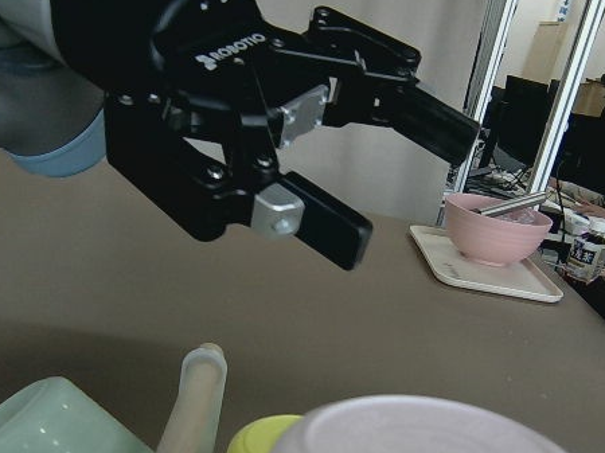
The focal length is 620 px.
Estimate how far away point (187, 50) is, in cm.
24.5
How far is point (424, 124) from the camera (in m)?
0.307
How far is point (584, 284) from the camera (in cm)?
112.6
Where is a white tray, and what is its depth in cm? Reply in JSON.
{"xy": [522, 278], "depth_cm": 108.8}
